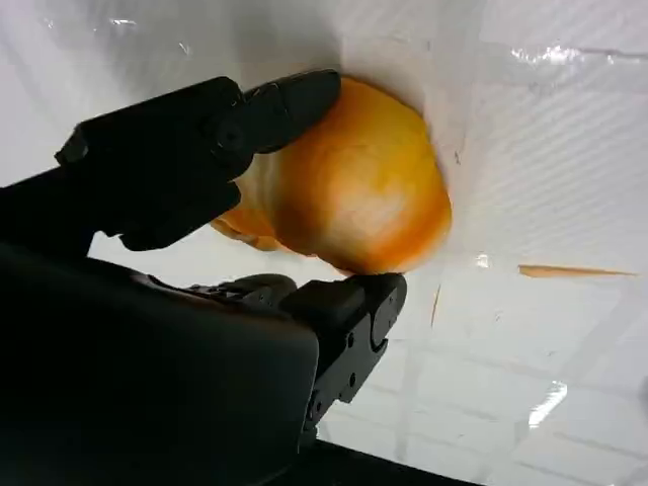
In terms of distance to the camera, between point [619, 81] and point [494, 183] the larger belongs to point [494, 183].
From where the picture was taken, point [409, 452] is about 40.3 cm away.
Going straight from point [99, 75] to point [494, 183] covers 17.8 cm.
